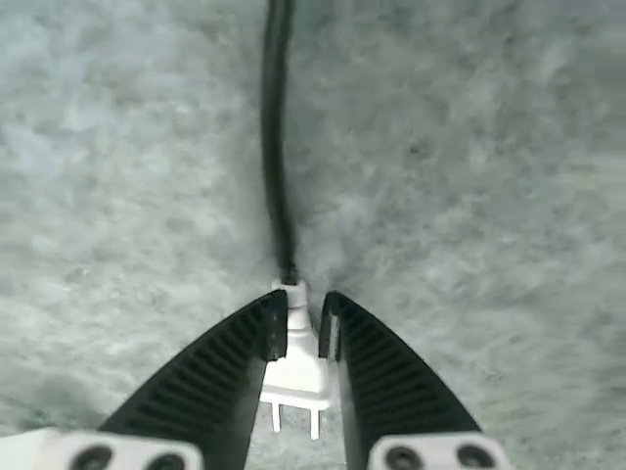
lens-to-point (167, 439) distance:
7.8 centimetres.
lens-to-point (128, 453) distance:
7.0 centimetres.
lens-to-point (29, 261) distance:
12.9 centimetres.
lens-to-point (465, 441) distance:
7.6 centimetres.
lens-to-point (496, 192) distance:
11.0 centimetres.
